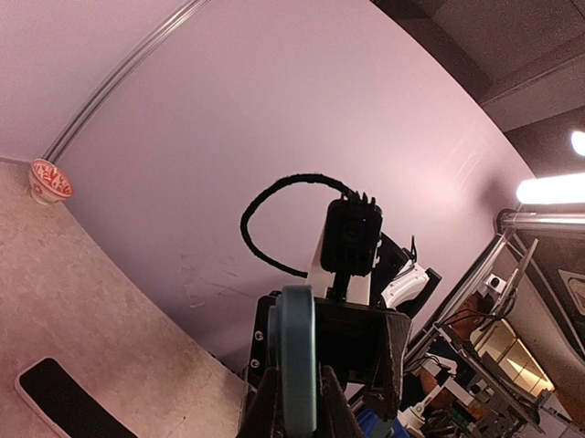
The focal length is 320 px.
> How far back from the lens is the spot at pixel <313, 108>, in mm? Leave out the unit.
737
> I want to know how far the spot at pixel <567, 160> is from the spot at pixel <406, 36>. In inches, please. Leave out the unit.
104.1
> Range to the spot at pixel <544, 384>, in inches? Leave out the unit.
152.9
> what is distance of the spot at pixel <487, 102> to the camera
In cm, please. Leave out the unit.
242.5
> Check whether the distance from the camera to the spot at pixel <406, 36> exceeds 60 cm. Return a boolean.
true
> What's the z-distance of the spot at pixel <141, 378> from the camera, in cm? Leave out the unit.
40.2
